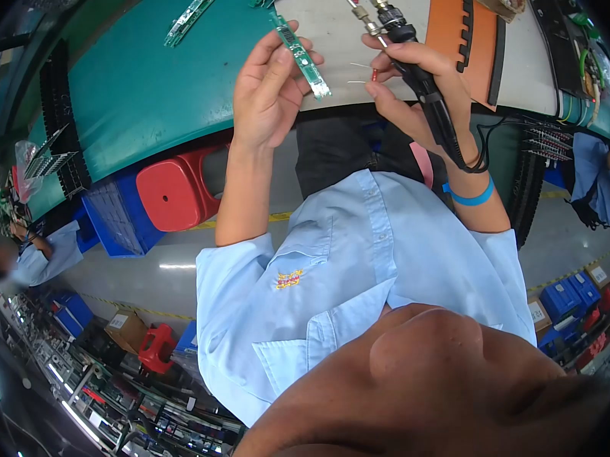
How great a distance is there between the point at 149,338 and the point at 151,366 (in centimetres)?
32.0

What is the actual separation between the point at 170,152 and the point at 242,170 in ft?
2.363

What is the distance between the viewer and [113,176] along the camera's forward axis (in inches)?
30.71

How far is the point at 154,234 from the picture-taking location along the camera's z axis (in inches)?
41.78

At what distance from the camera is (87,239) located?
1.025m

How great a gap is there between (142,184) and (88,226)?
769 mm

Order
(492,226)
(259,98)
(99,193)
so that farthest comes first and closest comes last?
1. (99,193)
2. (492,226)
3. (259,98)

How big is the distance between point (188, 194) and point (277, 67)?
2.121 feet

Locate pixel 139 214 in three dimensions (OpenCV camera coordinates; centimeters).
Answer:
(-84.3, -7.1, 98.4)

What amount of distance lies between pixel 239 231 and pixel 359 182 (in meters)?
0.221

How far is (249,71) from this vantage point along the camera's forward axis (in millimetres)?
199

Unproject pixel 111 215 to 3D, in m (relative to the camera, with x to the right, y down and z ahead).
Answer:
(-1.007, -0.064, 0.914)

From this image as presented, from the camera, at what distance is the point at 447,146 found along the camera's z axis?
167mm

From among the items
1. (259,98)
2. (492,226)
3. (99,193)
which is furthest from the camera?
(99,193)

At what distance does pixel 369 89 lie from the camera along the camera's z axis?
17.9 centimetres

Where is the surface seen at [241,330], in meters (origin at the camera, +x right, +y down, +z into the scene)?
(-0.071, 0.115, 0.241)

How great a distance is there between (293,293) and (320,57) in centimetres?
26.3

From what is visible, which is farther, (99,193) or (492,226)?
(99,193)

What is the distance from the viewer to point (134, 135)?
308 mm

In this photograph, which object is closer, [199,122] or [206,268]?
[199,122]

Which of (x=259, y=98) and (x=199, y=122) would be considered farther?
(x=199, y=122)

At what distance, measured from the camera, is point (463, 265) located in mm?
245

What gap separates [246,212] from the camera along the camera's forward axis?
33.3 cm
